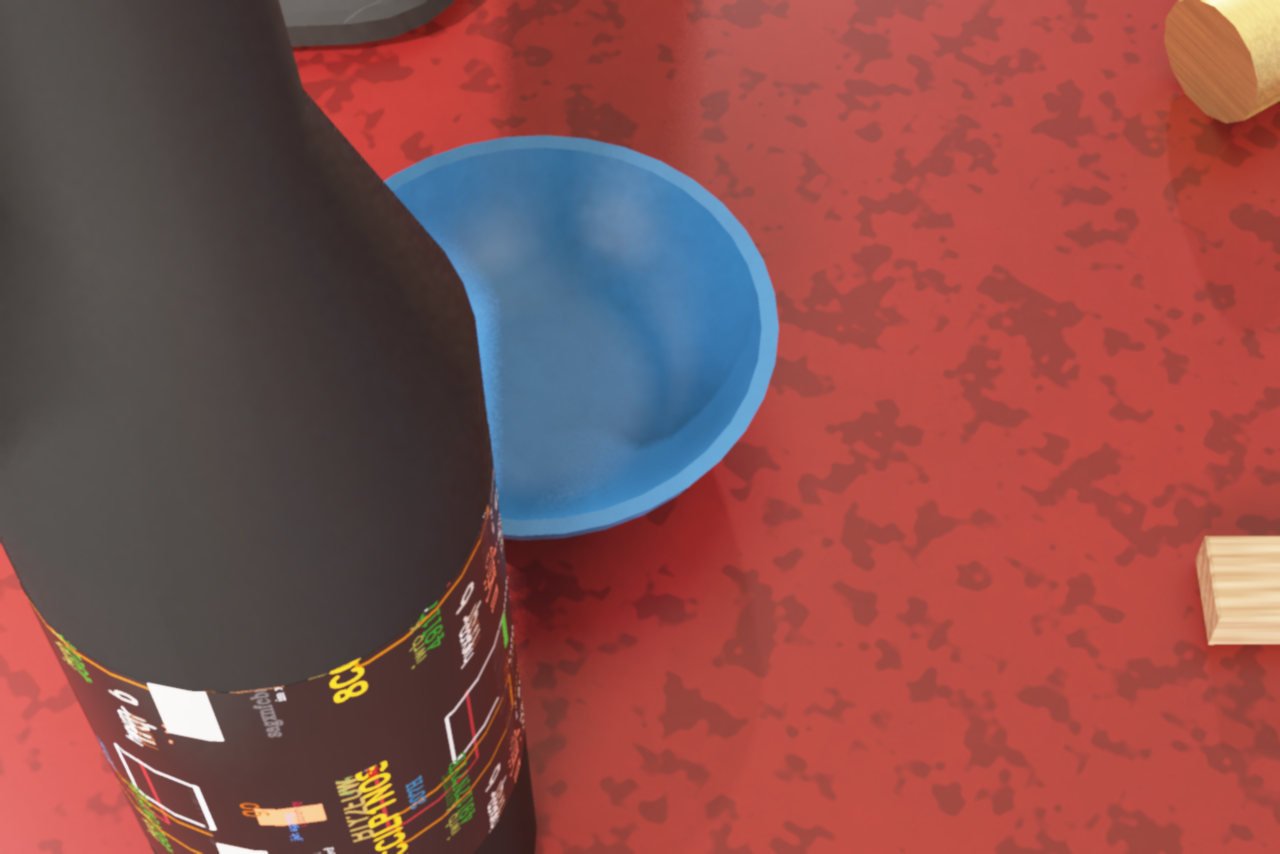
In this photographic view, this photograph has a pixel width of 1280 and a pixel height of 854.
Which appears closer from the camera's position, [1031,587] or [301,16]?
[1031,587]

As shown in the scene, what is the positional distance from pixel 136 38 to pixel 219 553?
0.213 ft

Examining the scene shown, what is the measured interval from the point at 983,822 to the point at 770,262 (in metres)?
0.120

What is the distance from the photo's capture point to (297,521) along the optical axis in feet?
0.782

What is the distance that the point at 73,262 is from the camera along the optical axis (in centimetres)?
21.6

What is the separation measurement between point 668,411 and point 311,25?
11.8cm

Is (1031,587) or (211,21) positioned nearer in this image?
(211,21)

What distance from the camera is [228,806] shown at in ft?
0.949

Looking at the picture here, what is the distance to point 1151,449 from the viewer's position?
0.413 metres

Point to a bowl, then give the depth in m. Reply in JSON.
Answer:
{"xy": [598, 322], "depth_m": 0.425}

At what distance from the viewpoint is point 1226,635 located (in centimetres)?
38.8

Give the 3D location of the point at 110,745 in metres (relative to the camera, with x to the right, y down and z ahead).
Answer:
(-0.069, 0.041, 0.293)

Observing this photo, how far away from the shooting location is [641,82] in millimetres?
462

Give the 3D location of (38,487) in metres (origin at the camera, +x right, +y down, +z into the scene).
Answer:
(-0.063, 0.006, 0.238)

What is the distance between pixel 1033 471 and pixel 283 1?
0.592 ft

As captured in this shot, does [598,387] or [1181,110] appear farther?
[1181,110]

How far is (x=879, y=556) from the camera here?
40.1cm

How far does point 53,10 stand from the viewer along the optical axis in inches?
7.40
